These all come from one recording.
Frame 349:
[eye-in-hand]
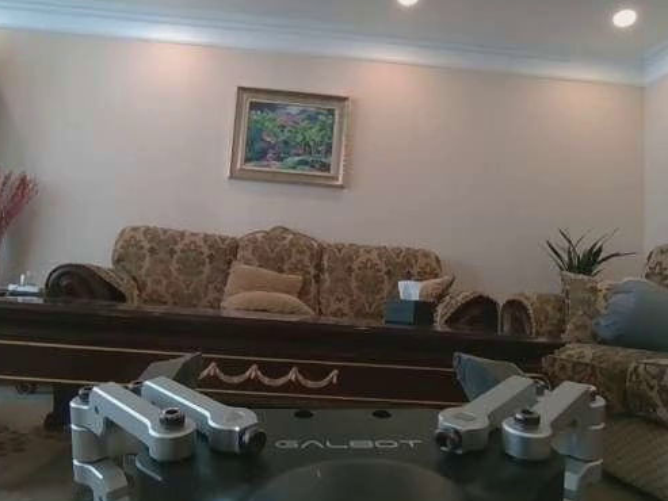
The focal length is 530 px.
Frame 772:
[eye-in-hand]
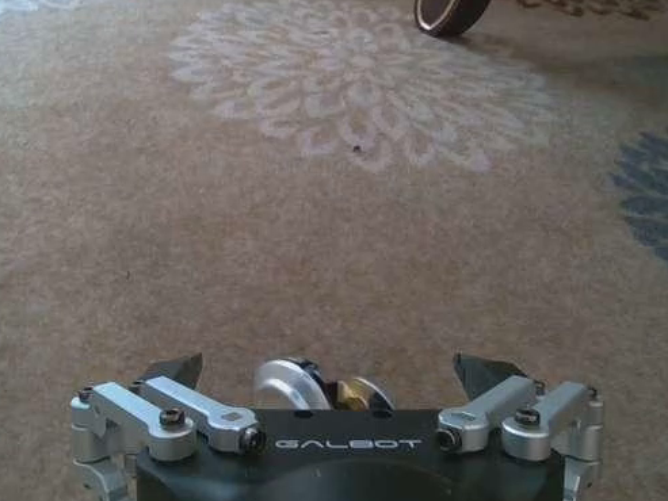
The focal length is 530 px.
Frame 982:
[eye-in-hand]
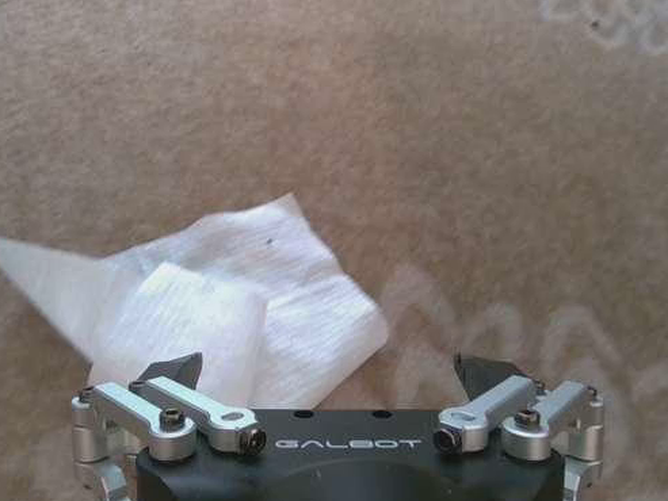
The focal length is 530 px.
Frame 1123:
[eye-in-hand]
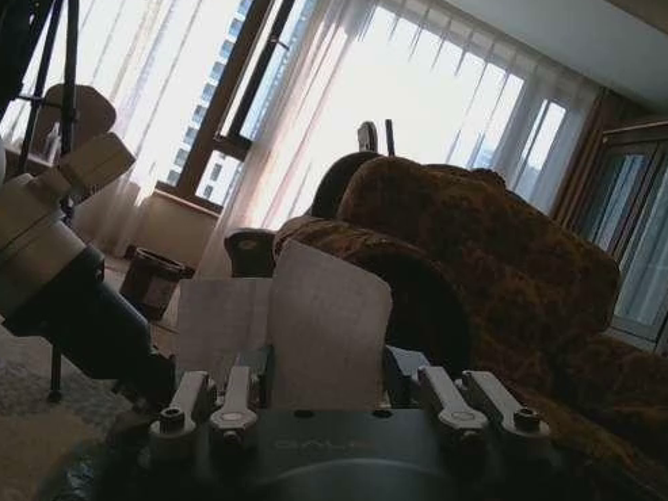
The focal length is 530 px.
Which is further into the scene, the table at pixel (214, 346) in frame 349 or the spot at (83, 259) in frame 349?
The spot at (83, 259) in frame 349.
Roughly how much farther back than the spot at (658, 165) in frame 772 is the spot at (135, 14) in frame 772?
~0.1 meters.
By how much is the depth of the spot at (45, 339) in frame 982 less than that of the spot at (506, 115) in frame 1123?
3.5 meters.
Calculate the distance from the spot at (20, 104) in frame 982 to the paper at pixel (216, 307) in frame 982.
~0.2 meters.
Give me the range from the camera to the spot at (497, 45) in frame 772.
~0.7 meters.
